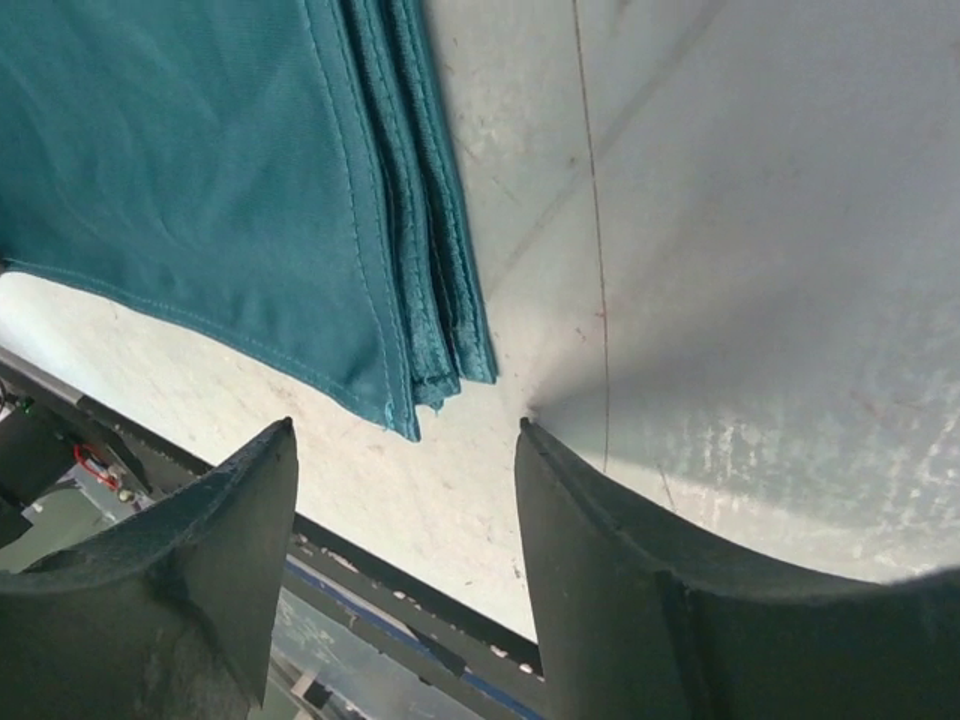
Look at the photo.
Operator: how much further forward from the gripper tips to the cloth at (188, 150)
Measure in m. A rough figure will do.
Robot: approx. 0.05 metres
Operator: gripper to the cloth: go left or go right?
Robot: left
